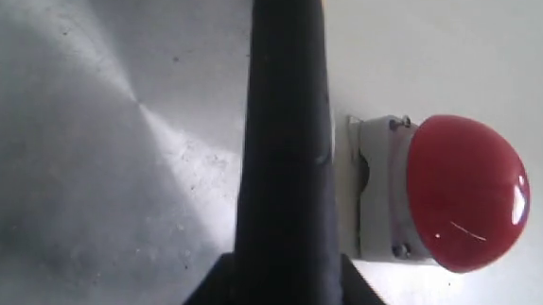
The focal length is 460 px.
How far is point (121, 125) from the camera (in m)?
0.181
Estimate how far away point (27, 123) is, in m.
0.159
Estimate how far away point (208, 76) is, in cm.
20.9
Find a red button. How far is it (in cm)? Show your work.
Pixel: (467, 177)
Edge pixels: (468, 119), (468, 271)
Apparent size = 271 - 119 = 152 px
Real size: about 8.3 cm
Distance = focal length * real size / apparent size = 460 * 8.3 / 152 = 25.1 cm
